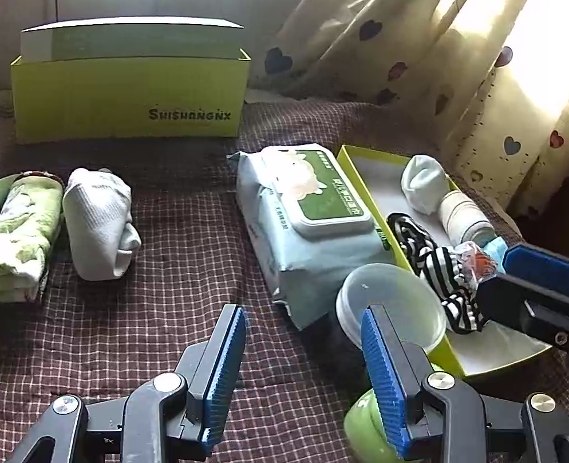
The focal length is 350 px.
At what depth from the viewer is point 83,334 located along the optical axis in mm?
198

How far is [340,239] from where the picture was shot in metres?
0.234

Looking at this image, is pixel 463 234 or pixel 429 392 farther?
pixel 463 234

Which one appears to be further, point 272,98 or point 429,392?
point 272,98

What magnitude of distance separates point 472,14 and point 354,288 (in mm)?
655

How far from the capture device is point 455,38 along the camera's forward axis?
589 millimetres

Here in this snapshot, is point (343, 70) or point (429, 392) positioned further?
point (343, 70)

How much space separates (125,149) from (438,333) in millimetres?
338

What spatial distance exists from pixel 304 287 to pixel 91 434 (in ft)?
0.541

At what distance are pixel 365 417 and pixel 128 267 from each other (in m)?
0.190

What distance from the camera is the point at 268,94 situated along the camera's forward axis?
0.561 m

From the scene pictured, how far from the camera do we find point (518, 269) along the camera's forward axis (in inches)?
5.52

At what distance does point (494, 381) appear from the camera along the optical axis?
237mm

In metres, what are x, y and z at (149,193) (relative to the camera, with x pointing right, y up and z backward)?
(-0.123, 0.034, -0.304)

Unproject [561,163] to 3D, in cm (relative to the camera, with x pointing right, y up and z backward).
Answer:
(77.5, 19.0, -75.0)

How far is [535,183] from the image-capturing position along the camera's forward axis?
0.832 m

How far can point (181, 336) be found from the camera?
0.712ft
